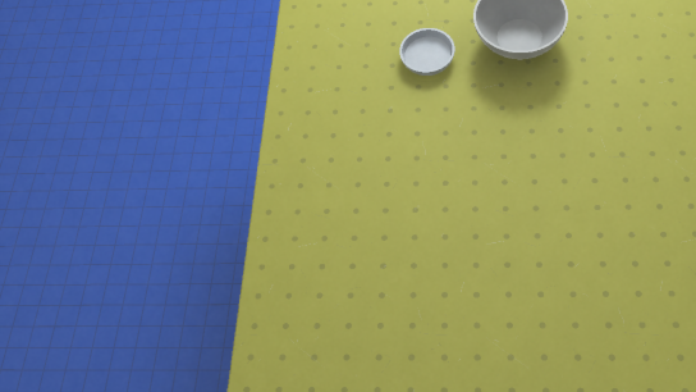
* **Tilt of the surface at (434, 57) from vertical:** 90 degrees
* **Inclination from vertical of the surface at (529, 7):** 42 degrees
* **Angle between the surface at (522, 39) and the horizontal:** 0 degrees
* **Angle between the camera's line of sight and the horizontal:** 61 degrees
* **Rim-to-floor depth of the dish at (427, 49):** 11 millimeters
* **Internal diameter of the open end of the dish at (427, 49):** 68 millimeters
